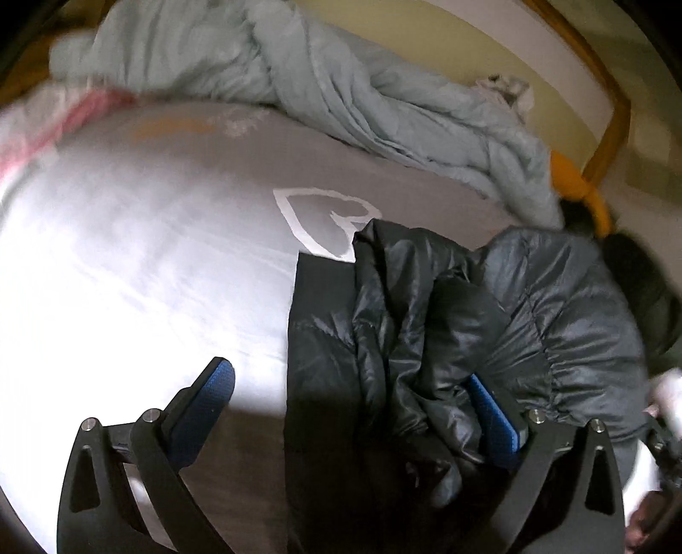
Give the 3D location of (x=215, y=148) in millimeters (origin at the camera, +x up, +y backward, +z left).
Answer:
(172, -273, 158)

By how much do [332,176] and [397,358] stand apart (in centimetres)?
28.9

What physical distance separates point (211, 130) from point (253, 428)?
0.39 metres

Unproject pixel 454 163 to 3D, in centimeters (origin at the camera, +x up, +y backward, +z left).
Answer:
(28.0, -52.0, -26.6)

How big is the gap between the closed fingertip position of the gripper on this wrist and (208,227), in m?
0.14

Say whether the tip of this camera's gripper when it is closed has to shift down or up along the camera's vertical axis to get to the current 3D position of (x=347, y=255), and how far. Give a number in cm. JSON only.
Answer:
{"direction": "up", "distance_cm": 6.0}

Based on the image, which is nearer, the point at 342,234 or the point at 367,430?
the point at 367,430

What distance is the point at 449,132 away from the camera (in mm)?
486

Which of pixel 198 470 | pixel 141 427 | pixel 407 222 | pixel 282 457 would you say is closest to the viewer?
pixel 141 427

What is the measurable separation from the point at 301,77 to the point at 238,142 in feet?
0.67

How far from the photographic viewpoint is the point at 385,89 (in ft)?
1.52

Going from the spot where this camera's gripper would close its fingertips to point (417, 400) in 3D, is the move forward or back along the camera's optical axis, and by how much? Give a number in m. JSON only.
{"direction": "back", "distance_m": 0.038}

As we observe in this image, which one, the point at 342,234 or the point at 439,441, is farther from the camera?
the point at 342,234

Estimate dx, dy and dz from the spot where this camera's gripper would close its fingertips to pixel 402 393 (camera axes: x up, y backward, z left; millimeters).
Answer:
(-8, 36, -25)

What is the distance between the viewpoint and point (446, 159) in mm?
505

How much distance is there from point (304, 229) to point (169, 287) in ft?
0.42

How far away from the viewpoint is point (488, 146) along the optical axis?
509mm

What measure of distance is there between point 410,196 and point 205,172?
28.9 cm

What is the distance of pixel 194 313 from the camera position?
12.8cm

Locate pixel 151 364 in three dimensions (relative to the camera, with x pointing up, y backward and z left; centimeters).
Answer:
(-3.9, -9.8, 9.1)

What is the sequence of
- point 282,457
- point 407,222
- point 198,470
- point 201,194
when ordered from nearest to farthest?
point 198,470, point 282,457, point 201,194, point 407,222

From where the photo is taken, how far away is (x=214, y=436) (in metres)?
0.09

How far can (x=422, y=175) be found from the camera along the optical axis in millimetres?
457

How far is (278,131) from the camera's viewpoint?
0.39 meters

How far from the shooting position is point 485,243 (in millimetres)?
367

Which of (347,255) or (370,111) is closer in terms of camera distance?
(347,255)

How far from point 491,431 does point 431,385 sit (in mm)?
30
